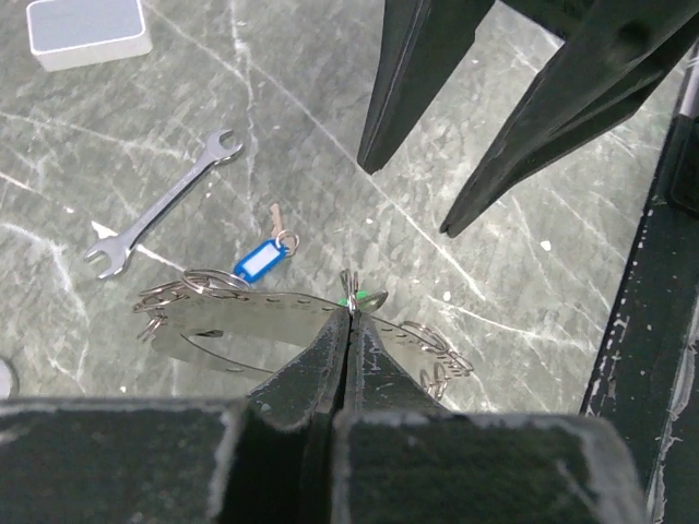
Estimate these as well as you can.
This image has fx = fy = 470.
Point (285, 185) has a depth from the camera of 432 millimetres.
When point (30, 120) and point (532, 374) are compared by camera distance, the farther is point (30, 120).
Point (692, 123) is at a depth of 466 millimetres.
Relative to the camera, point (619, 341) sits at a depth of 385 millimetres.
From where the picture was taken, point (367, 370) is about 95 millimetres away.
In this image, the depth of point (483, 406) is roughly 364 millimetres.
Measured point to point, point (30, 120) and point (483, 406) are 477 millimetres apart.
